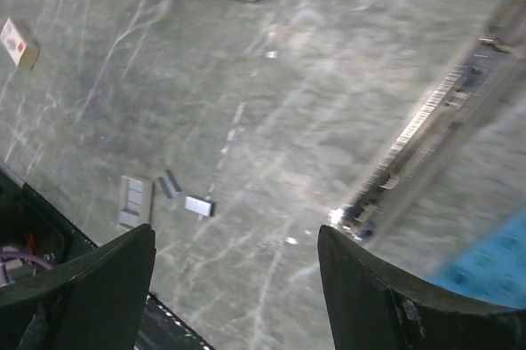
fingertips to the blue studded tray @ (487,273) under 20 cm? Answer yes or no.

yes

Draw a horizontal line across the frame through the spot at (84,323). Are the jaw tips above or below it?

above

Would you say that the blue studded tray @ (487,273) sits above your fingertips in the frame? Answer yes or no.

no

